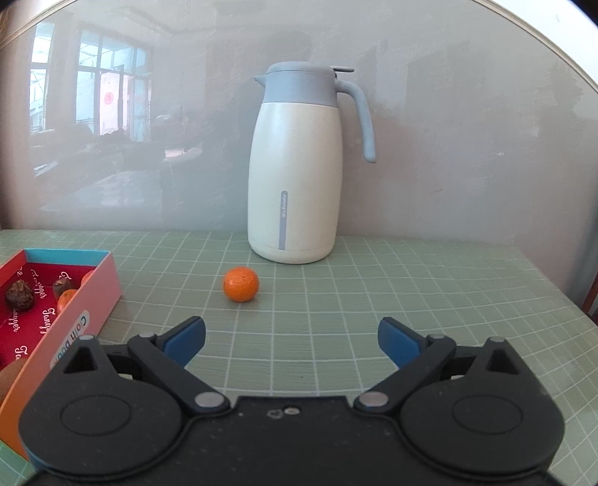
Find the loose mandarin and give the pixel. Answer: 241,283
